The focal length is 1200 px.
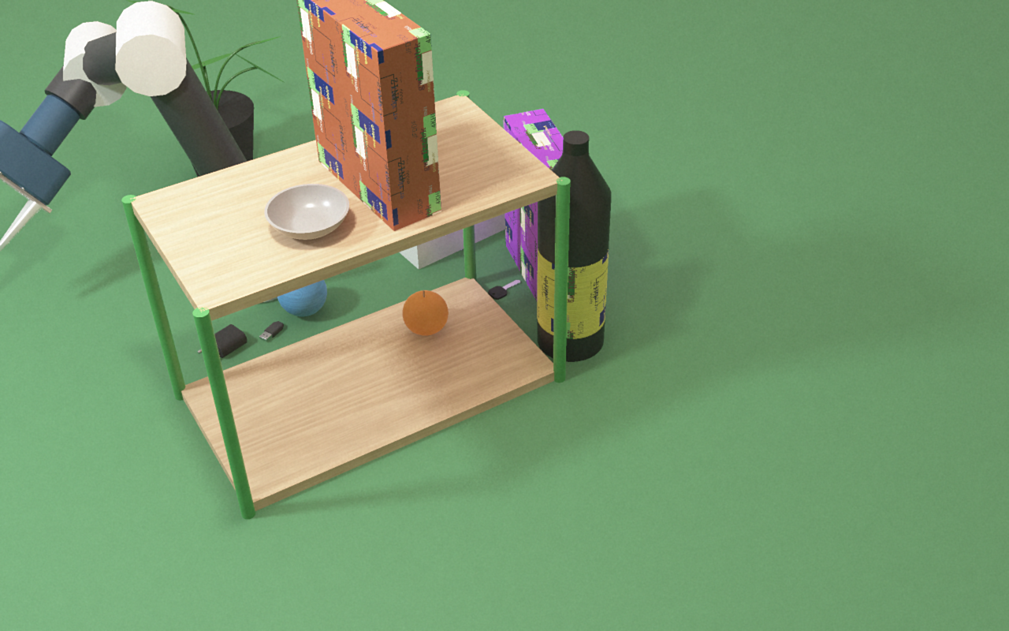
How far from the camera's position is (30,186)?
155.1 cm

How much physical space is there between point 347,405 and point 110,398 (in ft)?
1.001

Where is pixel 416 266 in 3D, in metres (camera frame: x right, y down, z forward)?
(-0.125, -0.069, 1.700)

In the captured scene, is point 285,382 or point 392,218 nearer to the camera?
point 392,218

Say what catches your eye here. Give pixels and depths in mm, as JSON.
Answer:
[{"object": "bottle", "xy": [580, 253], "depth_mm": 1433}, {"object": "plug", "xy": [272, 330], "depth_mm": 1590}]

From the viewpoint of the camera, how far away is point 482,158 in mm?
1364

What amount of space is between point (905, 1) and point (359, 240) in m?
1.496

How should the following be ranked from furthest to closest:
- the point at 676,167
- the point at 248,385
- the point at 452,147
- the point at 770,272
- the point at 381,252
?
the point at 676,167 > the point at 770,272 > the point at 248,385 > the point at 452,147 > the point at 381,252

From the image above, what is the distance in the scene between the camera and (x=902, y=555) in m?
1.305

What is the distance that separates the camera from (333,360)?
5.036ft

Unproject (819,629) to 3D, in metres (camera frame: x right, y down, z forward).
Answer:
(0.325, 0.323, 1.235)

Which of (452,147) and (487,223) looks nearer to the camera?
(452,147)

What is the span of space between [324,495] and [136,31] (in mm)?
575

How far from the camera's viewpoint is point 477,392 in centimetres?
148.6

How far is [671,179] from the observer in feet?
6.101

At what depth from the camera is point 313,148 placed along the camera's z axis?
138.6 cm

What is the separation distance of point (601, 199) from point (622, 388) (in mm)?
253

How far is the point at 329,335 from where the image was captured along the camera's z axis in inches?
61.85
